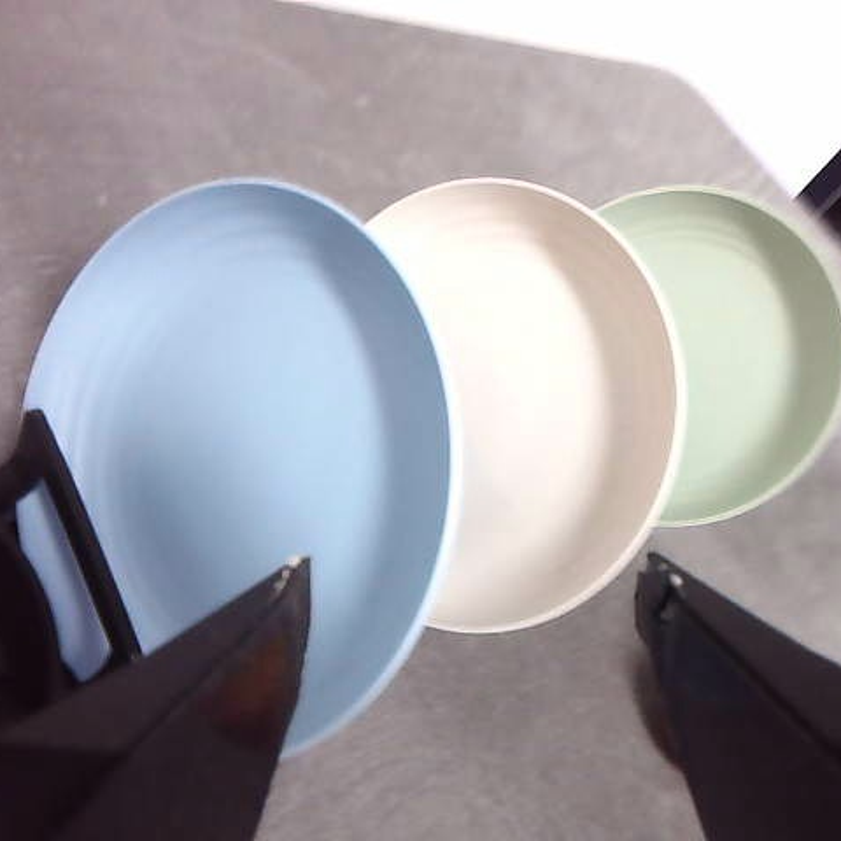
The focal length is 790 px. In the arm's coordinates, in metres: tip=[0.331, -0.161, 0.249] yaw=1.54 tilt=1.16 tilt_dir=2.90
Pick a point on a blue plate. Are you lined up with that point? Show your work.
Blue plate: pixel (239, 440)
Spot straight below the gripper: below the picture
Gap right in the picture ≈ -0.033 m
Gap up in the picture ≈ 0.134 m
Picture right, in the arm's axes = (cos(yaw), sin(yaw)) = (cos(1.54), sin(1.54)) = (0.031, 1.000)
Picture up, in the arm's axes = (-sin(yaw), cos(yaw)) = (-1.000, 0.031)
Move = gap right × picture right + gap up × picture up = -0.033 × (0.031, 1.000) + 0.134 × (-1.000, 0.031) = (-0.135, -0.029) m
Target = tip + move = (0.331, -0.161) + (-0.135, -0.029) = (0.196, -0.190) m
Length of the move = √((-0.135)² + (-0.029)²) = 0.138 m
Lined up (within 0.02 m)? 0.138 ≥ 0.02, so no
